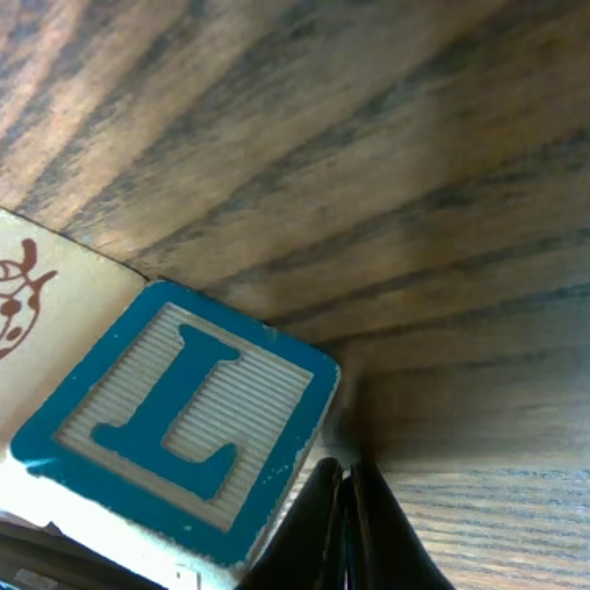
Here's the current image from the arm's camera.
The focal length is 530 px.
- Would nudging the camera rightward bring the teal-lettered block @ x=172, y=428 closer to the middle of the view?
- no
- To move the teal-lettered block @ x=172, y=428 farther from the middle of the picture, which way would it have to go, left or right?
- left
